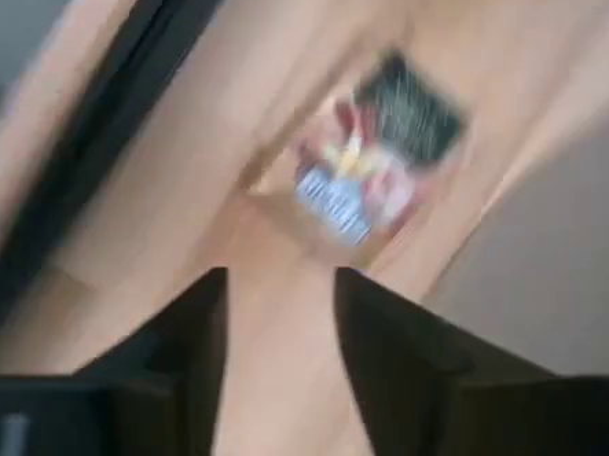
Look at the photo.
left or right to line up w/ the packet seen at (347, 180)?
Right, as far as I can tell.

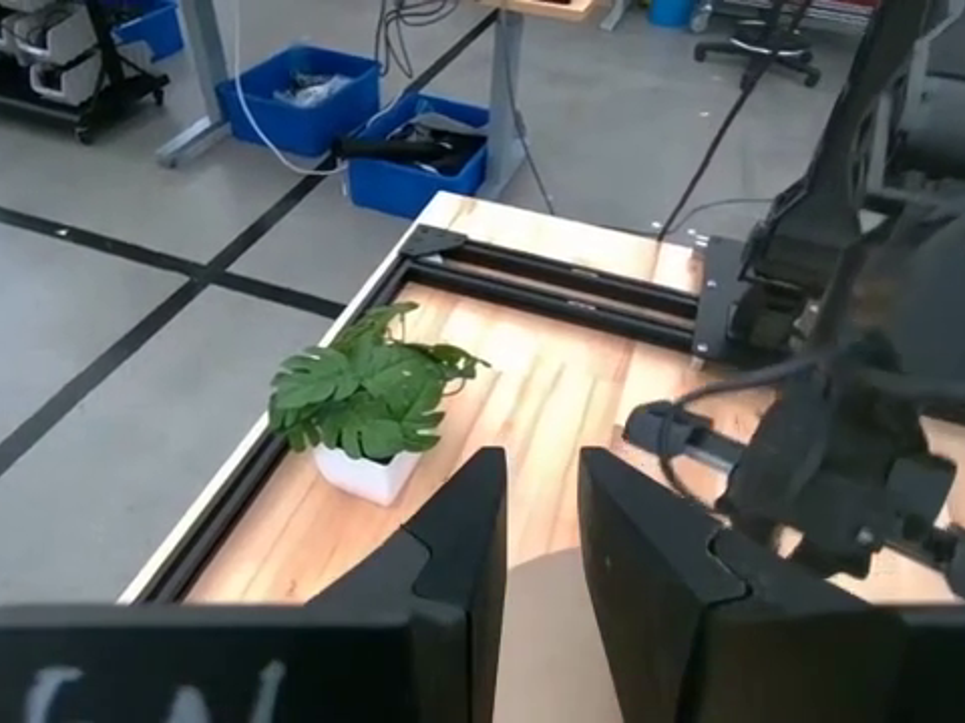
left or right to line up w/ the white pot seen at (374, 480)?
Left, as far as I can tell.

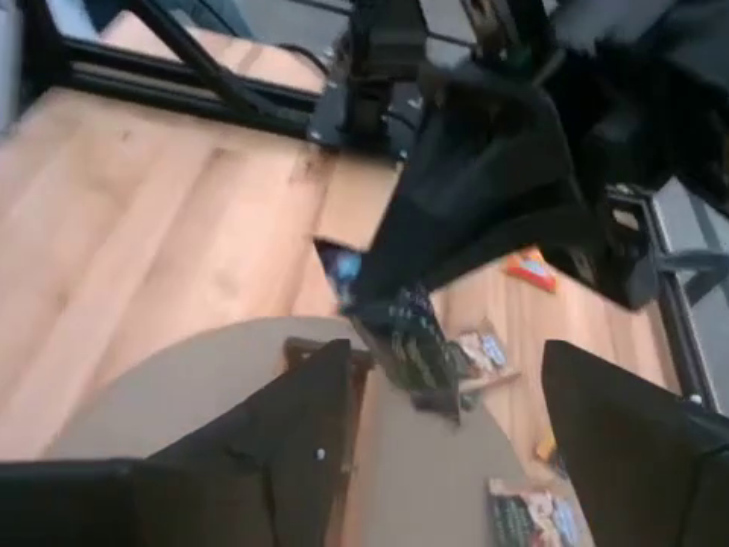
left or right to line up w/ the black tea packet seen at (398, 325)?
Left, as far as I can tell.

